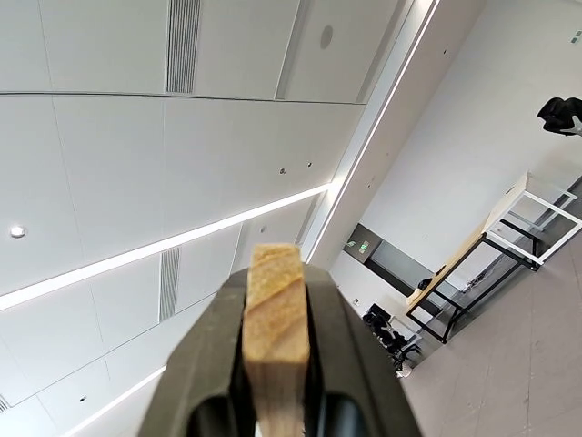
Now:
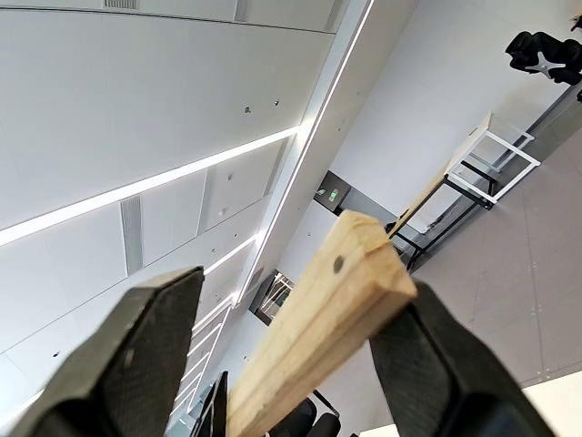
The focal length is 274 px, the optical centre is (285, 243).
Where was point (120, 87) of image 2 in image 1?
[174, 156]
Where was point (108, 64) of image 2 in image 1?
[166, 137]
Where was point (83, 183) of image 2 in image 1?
[131, 236]
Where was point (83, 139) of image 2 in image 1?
[137, 199]
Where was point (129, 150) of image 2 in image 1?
[175, 208]
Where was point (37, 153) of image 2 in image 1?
[96, 211]
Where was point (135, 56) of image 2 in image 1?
[189, 131]
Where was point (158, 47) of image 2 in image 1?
[209, 123]
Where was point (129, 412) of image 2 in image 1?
on the gripper
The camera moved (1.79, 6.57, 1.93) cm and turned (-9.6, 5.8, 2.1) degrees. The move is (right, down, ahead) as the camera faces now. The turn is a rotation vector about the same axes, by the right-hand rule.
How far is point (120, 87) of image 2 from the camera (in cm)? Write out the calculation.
Same point in image 1: (174, 156)
Lens distortion: small
With the camera's turn undone = (174, 156) rotated by (9.6, -5.8, -2.1) degrees = (126, 101)
Shift in y = 101 - 87 = 14 px
Pixels from centre = 101 - 243 = -142 px
Depth = (focal length × move down - pixels from centre × move ahead) / shift = (274 × 6.57 - (-142) × 1.93) / 14 = (1800.18 - (-274.06)) / 14 = 2074.24 / 14 = 148.2 cm
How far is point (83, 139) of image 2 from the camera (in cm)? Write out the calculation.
Same point in image 1: (137, 199)
Lens distortion: small
With the camera's turn undone = (137, 199) rotated by (9.6, -5.8, -2.1) degrees = (89, 152)
Shift in y = 152 - 139 = 13 px
Pixels from centre = 152 - 243 = -91 px
Depth = (focal length × move down - pixels from centre × move ahead) / shift = (274 × 6.57 - (-91) × 1.93) / 13 = (1800.18 - (-175.63)) / 13 = 1975.81 / 13 = 152.0 cm
